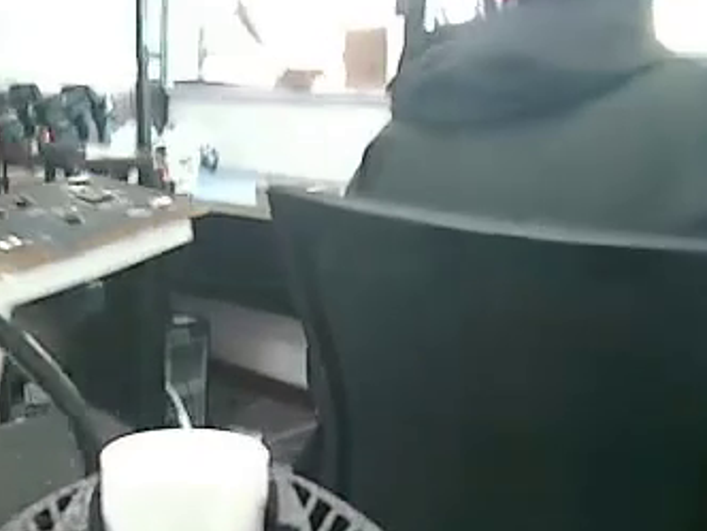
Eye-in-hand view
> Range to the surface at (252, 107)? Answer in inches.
Its depth is about 107 inches.
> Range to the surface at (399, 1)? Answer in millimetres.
Close to 2601 millimetres.
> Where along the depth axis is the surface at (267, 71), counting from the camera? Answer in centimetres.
Roughly 286 centimetres.
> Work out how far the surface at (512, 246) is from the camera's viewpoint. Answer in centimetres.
Estimated at 72 centimetres.
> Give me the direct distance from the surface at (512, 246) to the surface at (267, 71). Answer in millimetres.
Around 2244 millimetres.
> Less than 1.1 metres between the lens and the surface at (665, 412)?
yes
